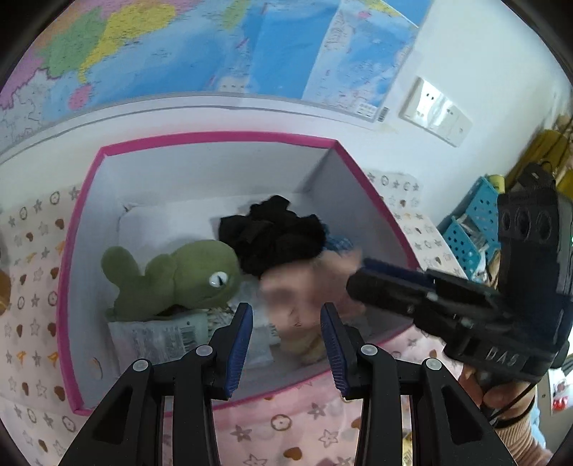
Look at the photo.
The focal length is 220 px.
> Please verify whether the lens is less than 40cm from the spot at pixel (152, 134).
yes
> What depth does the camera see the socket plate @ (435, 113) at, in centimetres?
The depth is 27.7cm.
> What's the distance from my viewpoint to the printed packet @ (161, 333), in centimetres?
Around 15.2cm.
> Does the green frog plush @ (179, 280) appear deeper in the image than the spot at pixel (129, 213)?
no
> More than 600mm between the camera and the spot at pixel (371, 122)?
no
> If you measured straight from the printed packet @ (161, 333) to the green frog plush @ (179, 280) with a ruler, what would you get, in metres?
0.049m
